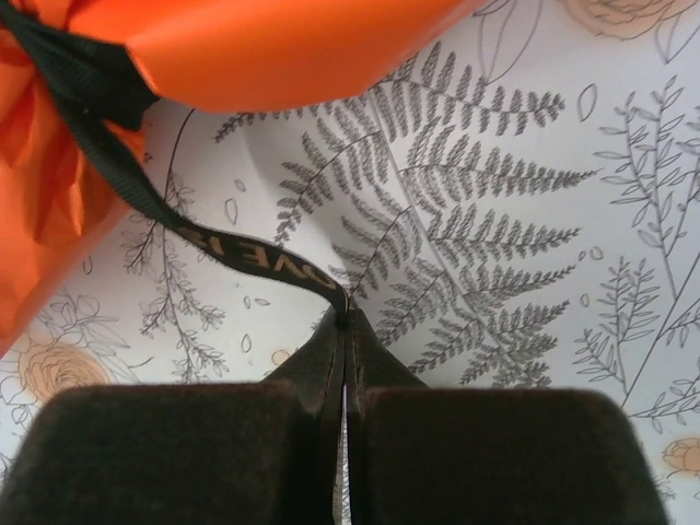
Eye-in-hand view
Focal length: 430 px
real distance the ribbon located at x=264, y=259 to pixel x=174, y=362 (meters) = 0.065
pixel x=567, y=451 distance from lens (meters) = 0.031
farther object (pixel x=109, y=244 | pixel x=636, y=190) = pixel x=109, y=244
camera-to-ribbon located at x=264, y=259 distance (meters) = 0.138
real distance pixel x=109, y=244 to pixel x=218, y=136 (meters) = 0.057
